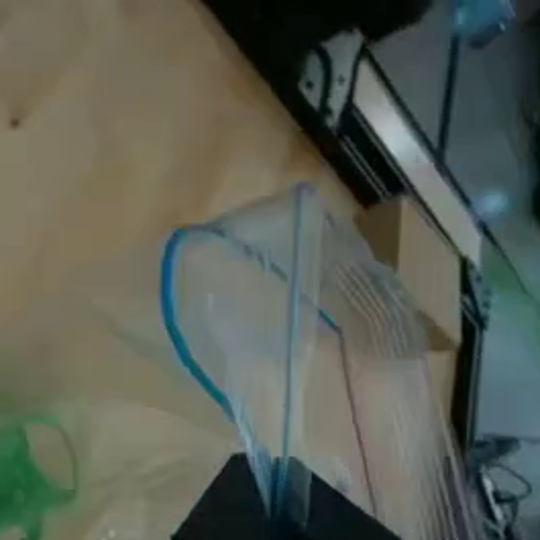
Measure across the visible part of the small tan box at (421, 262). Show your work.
Physical size: about 13.4 cm
Edge pixels: (383, 201), (460, 326)
Size in pixels = sqrt((460 - 383)^2 + (326 - 201)^2) = 147 px
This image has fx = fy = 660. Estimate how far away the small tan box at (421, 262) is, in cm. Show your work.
Distance from the camera = focal length * physical size / size in pixels = 660 * 13.4 / 147 = 60.2 cm
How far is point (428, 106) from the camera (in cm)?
296.6
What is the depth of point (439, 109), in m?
3.032
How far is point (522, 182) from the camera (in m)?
3.542
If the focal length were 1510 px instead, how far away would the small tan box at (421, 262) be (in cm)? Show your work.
Distance from the camera = focal length * physical size / size in pixels = 1510 * 13.4 / 147 = 137.6 cm
